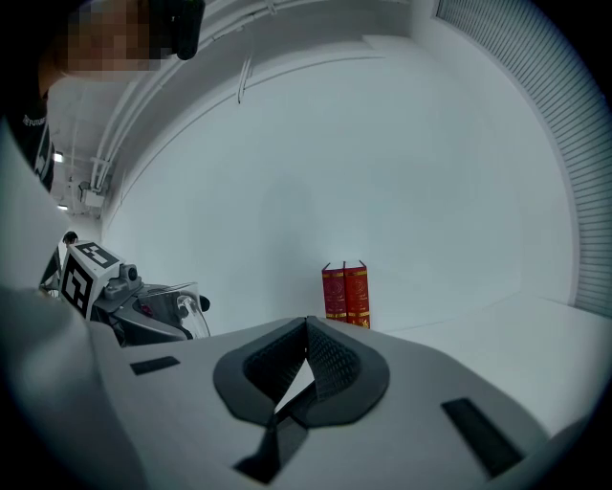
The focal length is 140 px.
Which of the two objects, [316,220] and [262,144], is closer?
[316,220]

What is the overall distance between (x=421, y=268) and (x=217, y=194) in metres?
0.887

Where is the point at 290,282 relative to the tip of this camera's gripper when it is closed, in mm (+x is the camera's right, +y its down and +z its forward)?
(-52, 81, 407)

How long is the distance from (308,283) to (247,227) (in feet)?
1.080

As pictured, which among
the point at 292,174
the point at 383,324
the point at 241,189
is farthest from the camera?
the point at 241,189

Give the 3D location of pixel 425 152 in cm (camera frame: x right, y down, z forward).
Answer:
(43.3, -34.1, 38.5)

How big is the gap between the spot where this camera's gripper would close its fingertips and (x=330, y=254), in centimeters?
38.3

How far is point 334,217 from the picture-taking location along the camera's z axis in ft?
1.561

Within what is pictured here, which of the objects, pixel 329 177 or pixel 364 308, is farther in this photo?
pixel 329 177

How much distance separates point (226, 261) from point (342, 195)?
1.791 ft

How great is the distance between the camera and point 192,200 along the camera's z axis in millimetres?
656

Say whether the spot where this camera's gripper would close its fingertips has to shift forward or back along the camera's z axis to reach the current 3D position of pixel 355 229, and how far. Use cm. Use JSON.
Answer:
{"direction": "forward", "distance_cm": 35.2}

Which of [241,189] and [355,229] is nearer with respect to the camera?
[355,229]

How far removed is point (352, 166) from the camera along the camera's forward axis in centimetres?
45.7

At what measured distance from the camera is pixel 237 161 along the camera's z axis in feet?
1.903

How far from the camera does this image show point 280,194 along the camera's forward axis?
0.523m

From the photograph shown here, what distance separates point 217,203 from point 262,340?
71.1cm

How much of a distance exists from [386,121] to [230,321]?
3.552 ft

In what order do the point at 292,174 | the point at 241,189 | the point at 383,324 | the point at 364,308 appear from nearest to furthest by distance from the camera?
1. the point at 364,308
2. the point at 383,324
3. the point at 292,174
4. the point at 241,189

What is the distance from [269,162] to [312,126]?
231 millimetres

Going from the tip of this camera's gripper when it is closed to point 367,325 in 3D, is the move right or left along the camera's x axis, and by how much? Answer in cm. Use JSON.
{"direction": "right", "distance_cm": 14.6}

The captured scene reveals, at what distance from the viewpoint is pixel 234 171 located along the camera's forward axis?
1.909 feet

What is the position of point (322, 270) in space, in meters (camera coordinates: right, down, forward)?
(0.036, 0.055, 0.322)

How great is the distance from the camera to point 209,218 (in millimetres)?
615

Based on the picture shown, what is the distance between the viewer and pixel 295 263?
50.8 centimetres

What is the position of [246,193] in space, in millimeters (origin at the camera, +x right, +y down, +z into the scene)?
(-253, -219, 563)

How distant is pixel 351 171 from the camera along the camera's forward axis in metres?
0.459
